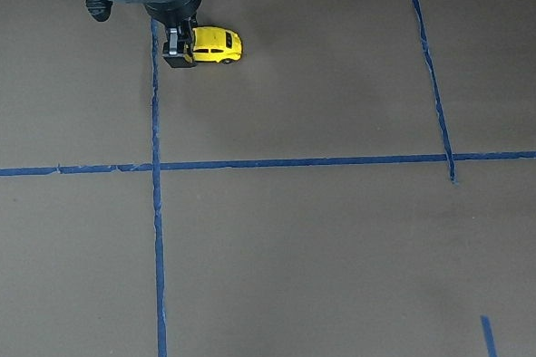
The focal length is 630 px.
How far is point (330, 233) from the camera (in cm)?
80.8
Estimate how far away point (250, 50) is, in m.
0.915
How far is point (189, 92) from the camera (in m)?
0.881
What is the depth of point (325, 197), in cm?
82.2
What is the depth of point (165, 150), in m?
0.843
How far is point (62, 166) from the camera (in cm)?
82.7
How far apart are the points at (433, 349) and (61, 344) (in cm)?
44.5
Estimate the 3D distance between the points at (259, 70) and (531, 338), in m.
0.478
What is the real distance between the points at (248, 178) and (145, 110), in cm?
17.0
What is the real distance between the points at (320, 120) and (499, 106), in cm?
25.7
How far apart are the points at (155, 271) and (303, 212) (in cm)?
20.5
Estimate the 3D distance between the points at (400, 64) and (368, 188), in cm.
19.8
